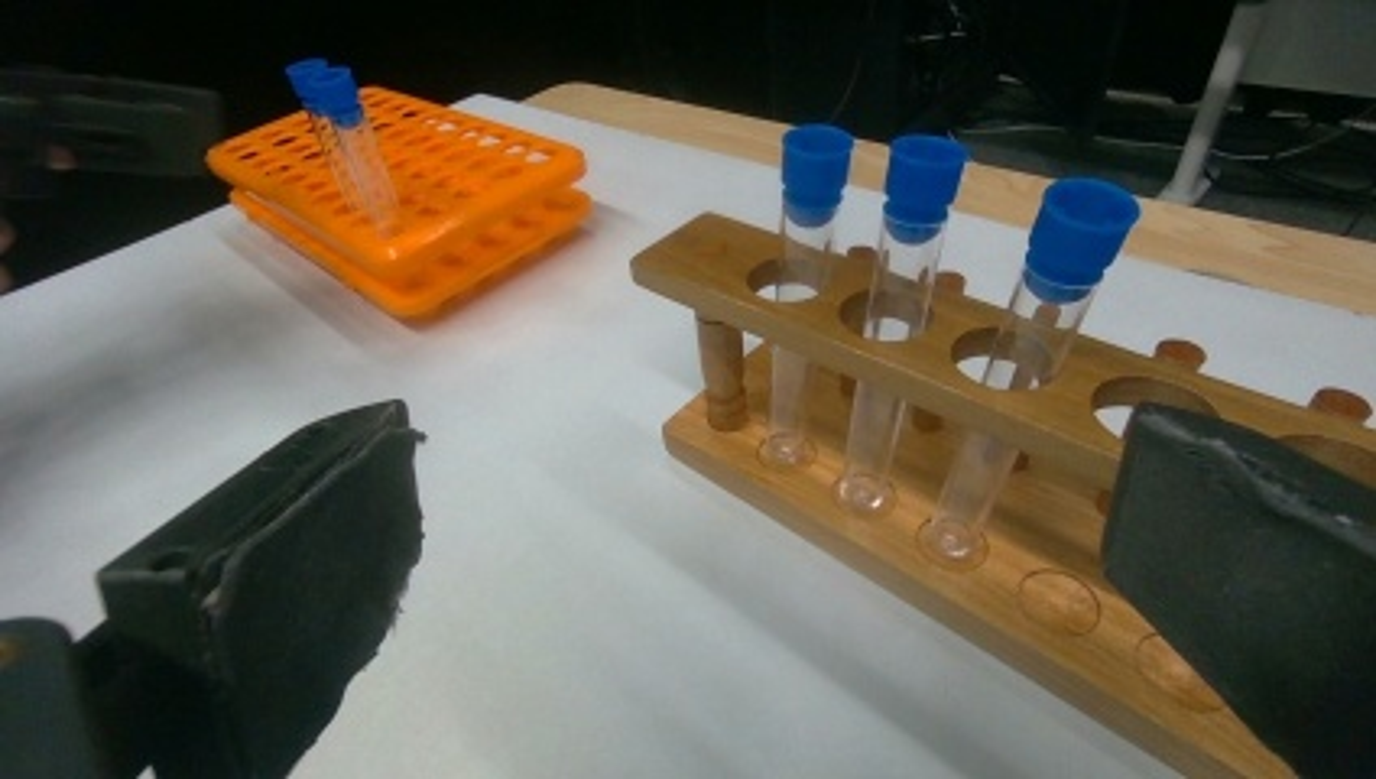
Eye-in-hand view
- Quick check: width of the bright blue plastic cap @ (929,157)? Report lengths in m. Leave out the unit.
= 0.014
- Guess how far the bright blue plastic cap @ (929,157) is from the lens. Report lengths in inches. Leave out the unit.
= 5.8
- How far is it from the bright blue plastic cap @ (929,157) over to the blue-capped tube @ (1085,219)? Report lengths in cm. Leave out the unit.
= 3.4
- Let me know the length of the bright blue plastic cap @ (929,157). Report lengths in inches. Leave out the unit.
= 0.9
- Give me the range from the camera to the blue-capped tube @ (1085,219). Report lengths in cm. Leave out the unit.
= 12.7
